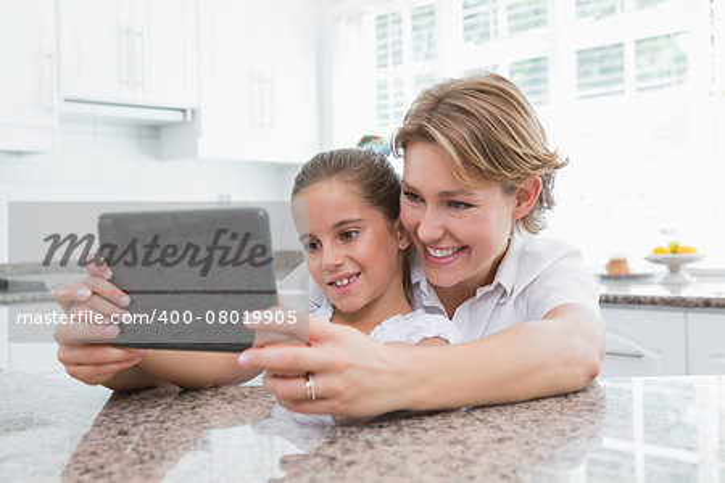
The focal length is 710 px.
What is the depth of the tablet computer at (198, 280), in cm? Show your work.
Edges: (95, 254), (273, 255)
Real size ≈ 18.0 cm
Size in the image = √((273 − 95)² + (255 − 254)²) = 178 px
Depth = focal length × real size / size in the image = 710 × 18.0 / 178 = 71.8 cm
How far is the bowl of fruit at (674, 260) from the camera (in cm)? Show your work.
Edges: (645, 257), (703, 257)
Real size ≈ 22.7 cm
Size in the image = 703 − 645 = 58 px
Depth = focal length × real size / size in the image = 710 × 22.7 / 58 = 277.9 cm
